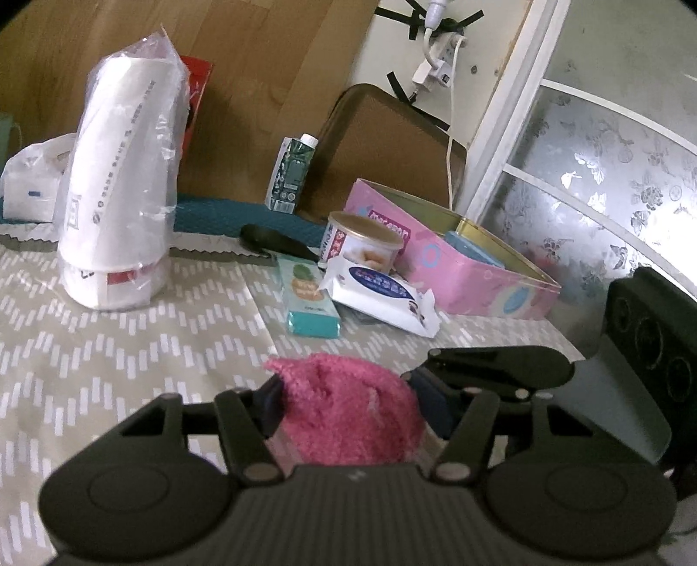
Query: Tell me the distance from the viewpoint to point <450, 126>.
[1] 66.2 cm [2] 37.9 cm
Result: [1] 66.2 cm
Query: Tell me the distance from the viewpoint to point <428, 390>.
[1] 20.7 cm [2] 12.6 cm [3] 7.7 cm
Result: [2] 12.6 cm
Query: Tell me the distance from the viewpoint to point <134, 207>.
[1] 102.5 cm [2] 28.3 cm [3] 53.8 cm [4] 14.8 cm
Result: [4] 14.8 cm
Query: Tell me the distance from the viewpoint to point <102, 250>.
[1] 6.8 cm [2] 14.3 cm
Result: [2] 14.3 cm
Query: Tell me the distance from the viewpoint to point <536, 363>.
[1] 15.7 cm [2] 31.7 cm
Result: [1] 15.7 cm
